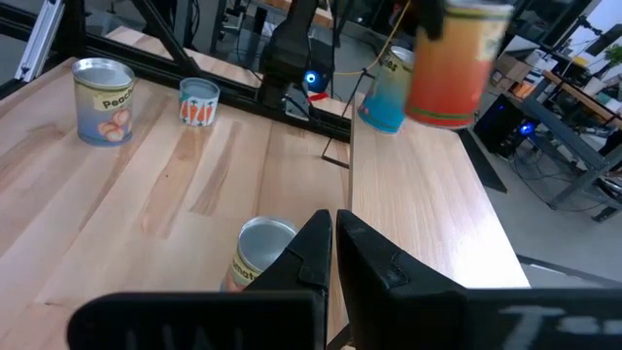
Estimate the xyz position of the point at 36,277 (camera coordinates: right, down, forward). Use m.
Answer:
(-0.254, 0.096, 0.293)

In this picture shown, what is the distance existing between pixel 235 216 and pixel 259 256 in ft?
0.503

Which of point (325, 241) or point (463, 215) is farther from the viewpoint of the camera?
point (463, 215)

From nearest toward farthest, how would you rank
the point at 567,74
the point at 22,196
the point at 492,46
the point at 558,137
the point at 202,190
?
the point at 492,46
the point at 22,196
the point at 202,190
the point at 558,137
the point at 567,74

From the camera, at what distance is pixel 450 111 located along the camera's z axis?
0.270m

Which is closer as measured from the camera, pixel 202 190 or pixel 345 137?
pixel 202 190

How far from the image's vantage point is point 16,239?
12.22 inches

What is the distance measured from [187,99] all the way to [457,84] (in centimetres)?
41.2

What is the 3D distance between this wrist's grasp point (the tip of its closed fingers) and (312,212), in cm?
38.3

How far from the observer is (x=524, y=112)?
3.209m

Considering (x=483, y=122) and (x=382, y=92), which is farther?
(x=483, y=122)

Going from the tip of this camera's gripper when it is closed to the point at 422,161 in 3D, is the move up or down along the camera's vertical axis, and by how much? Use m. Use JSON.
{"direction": "up", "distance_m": 0.036}

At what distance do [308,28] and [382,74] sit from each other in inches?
7.62

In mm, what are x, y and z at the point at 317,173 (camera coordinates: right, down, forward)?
(16, -3, 567)

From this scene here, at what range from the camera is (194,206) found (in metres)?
0.418

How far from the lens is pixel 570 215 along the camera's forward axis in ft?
9.518

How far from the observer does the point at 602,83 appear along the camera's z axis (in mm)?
3020

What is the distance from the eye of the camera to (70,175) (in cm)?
38.4

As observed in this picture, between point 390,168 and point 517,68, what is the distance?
4.874 m

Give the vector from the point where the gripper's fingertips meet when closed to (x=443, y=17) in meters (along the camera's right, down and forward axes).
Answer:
(0.091, -0.138, 0.127)

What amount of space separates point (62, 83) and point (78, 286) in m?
0.369

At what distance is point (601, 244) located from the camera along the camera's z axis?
2652mm

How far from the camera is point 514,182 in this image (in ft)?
9.883

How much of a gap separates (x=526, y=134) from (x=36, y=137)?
12.828ft

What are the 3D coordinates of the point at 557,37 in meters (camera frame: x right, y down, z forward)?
(3.191, -1.766, 4.010)

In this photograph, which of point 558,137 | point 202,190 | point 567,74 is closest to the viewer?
point 202,190

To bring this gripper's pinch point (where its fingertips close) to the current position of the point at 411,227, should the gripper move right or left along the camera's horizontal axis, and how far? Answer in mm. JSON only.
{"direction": "right", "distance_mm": 91}
